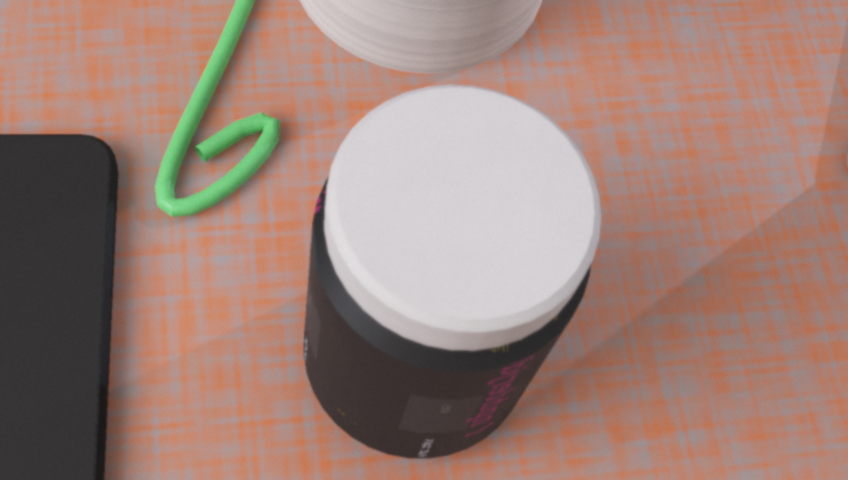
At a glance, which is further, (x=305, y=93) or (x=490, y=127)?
(x=305, y=93)

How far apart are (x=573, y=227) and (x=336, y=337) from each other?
0.200ft

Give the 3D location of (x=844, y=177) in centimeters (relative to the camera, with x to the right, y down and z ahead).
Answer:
(13.9, -2.1, 37.7)

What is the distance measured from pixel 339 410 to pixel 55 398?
77mm

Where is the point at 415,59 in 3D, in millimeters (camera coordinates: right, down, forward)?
(-3, -58, 368)

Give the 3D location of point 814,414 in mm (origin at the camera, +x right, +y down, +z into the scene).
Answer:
(116, 52, 340)

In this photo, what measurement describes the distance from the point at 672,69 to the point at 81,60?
0.637 feet

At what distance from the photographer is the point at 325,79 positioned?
1.212ft

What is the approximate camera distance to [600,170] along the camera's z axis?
36.7cm

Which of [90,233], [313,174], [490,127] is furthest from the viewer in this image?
[313,174]

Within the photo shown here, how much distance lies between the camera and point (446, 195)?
243 mm

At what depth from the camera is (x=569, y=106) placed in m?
0.376

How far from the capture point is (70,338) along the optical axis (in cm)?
31.4

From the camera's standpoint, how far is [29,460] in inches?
11.76

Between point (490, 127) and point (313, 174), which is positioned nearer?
point (490, 127)

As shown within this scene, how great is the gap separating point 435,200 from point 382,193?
0.011m

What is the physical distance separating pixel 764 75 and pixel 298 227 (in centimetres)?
16.9

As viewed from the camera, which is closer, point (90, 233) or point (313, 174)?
point (90, 233)

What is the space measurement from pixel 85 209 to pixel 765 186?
0.699ft

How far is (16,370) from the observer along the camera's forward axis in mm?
308

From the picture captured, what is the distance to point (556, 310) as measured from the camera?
243 millimetres

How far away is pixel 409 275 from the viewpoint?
0.234m

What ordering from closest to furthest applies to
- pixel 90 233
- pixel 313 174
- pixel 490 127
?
1. pixel 490 127
2. pixel 90 233
3. pixel 313 174
